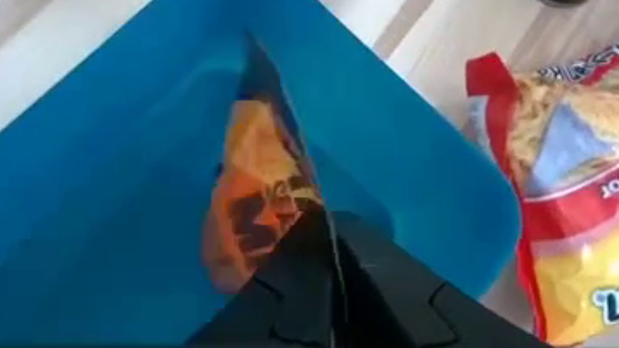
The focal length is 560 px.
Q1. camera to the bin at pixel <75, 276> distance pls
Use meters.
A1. 0.199

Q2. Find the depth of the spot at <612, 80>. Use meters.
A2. 0.233

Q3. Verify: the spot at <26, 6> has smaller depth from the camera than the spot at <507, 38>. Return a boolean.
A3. True

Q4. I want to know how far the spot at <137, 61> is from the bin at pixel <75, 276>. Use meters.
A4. 0.081

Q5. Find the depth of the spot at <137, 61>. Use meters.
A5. 0.178

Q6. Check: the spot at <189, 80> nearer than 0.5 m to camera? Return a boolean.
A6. True

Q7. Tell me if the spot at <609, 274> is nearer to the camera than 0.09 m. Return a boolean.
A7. False

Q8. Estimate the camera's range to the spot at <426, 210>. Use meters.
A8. 0.203

